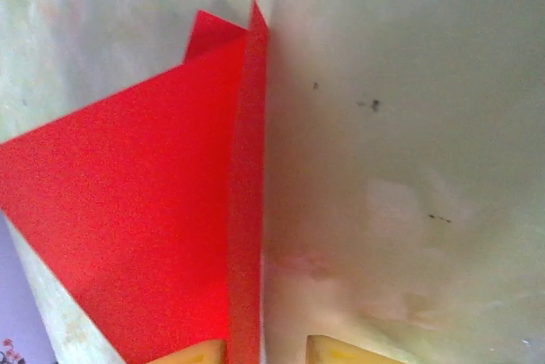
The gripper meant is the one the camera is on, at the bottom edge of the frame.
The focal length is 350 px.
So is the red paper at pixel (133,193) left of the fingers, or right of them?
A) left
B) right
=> A
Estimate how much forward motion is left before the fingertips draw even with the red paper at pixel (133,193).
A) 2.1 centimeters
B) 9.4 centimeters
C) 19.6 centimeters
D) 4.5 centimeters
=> A
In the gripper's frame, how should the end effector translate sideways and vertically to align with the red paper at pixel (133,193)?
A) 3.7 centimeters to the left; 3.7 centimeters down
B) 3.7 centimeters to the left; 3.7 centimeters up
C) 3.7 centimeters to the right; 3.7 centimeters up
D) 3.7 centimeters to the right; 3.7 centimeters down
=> B
